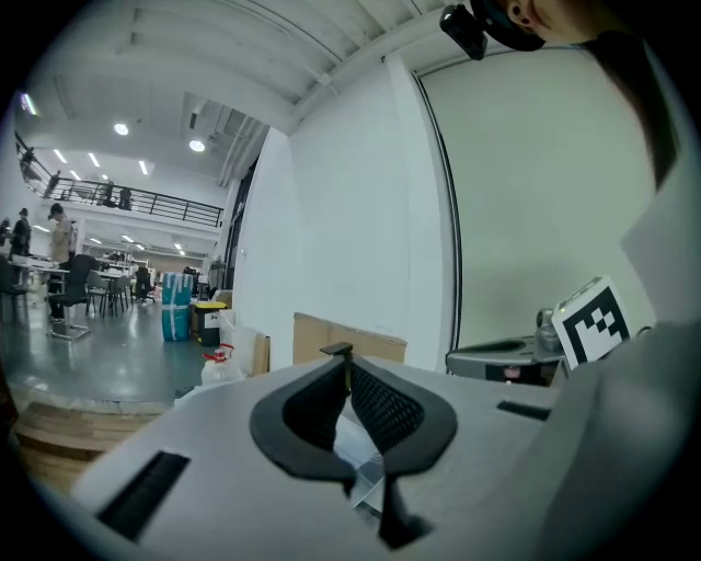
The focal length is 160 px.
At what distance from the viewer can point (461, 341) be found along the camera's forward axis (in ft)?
1.64

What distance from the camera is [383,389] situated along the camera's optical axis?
0.253 ft

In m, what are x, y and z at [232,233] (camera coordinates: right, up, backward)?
(-3.441, 1.307, -4.209)

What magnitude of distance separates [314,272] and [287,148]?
1.55m

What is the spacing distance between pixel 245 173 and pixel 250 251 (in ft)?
17.71

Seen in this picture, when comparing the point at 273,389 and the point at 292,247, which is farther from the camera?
the point at 292,247

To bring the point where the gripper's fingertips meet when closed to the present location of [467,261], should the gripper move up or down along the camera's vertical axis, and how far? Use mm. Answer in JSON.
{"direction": "up", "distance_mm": 114}

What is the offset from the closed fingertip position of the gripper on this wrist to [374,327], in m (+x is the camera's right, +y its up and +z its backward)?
(0.073, -0.109, -0.421)

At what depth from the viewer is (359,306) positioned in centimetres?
58.5

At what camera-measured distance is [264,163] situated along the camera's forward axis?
202.5cm

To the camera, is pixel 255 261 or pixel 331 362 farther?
pixel 255 261

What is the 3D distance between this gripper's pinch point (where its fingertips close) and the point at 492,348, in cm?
19.0

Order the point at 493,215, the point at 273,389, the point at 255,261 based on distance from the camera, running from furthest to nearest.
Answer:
1. the point at 255,261
2. the point at 493,215
3. the point at 273,389

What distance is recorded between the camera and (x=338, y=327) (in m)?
0.61

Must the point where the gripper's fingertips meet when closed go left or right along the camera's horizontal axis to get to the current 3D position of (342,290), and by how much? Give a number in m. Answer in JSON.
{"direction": "left", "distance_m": 0.036}

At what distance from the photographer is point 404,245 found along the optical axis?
487 mm

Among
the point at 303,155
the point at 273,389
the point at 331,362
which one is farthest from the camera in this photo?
the point at 303,155

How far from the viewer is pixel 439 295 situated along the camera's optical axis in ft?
1.28

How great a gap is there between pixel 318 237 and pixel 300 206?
0.35m

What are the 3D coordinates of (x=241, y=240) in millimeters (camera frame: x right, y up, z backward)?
(-1556, 544, -2111)

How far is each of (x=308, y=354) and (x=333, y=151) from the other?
43.88 inches

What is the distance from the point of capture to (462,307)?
0.52m

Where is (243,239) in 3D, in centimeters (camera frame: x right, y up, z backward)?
(-144.4, 53.0, -200.7)

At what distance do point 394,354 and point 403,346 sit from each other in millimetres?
36

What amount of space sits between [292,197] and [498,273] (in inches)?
49.15

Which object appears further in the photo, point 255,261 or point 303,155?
point 255,261

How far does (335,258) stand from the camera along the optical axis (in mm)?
700
